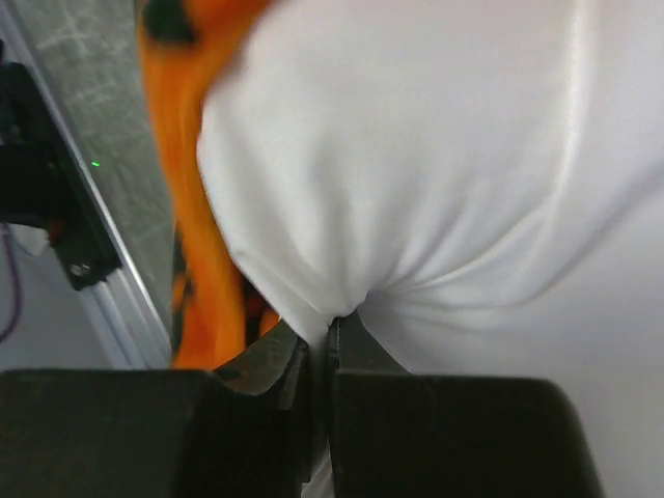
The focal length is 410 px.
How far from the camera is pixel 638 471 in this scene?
17.6 centimetres

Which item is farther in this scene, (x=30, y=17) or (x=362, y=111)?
(x=30, y=17)

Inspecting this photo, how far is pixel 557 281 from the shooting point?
0.530ft

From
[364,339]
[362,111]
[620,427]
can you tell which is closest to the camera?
[364,339]

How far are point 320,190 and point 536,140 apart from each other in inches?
3.14

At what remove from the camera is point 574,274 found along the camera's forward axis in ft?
0.525

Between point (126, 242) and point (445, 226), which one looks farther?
point (126, 242)

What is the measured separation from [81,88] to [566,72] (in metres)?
0.352

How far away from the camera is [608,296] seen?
0.160 meters

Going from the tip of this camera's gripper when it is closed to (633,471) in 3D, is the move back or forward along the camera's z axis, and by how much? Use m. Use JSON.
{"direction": "forward", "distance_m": 0.028}

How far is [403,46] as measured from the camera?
137 mm

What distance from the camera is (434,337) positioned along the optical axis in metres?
0.168

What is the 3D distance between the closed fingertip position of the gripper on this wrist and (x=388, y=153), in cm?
5.6

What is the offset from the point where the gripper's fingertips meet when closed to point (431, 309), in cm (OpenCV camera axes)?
(4.2, 0.7, 1.7)

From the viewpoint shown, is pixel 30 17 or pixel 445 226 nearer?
pixel 445 226

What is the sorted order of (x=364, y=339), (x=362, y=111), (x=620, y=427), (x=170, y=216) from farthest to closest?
(x=170, y=216) > (x=620, y=427) > (x=362, y=111) > (x=364, y=339)

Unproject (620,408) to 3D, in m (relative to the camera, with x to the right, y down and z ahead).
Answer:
(0.120, 0.069, 0.173)

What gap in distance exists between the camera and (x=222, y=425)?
39 mm

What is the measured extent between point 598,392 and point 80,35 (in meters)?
0.414

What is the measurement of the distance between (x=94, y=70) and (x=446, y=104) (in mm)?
304

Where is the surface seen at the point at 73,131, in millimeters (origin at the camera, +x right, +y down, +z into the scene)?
(-228, -99, 344)

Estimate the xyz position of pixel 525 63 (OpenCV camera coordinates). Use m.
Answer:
(0.064, -0.063, 0.139)

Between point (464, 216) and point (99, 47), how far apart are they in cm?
31.5

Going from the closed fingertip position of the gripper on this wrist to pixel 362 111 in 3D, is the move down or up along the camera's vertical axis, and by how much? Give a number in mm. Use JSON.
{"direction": "up", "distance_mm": 64}

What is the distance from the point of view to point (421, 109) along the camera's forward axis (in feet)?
0.455

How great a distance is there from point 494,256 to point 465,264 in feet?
0.037

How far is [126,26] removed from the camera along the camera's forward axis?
292 mm
